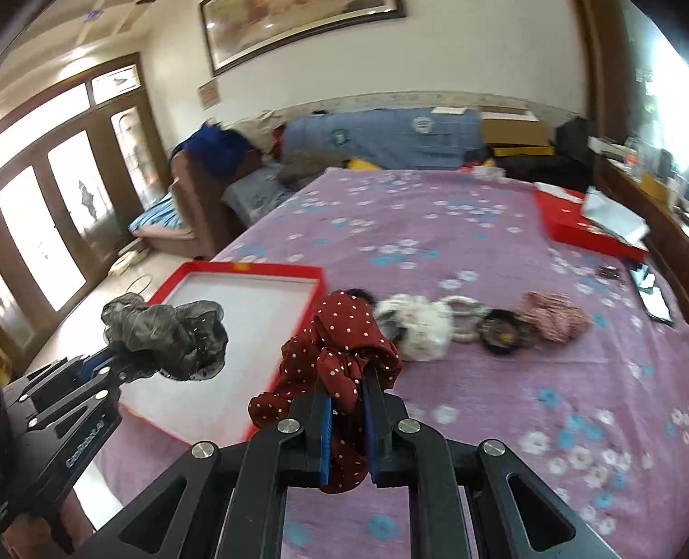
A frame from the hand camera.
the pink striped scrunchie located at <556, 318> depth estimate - 23.3 centimetres
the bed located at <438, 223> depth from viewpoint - 48.0 centimetres
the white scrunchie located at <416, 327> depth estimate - 25.1 centimetres
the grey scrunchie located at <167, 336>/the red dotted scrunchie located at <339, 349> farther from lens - The grey scrunchie
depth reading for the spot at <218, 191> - 173.3 centimetres
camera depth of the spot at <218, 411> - 23.8 centimetres
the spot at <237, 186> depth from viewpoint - 171.0 centimetres
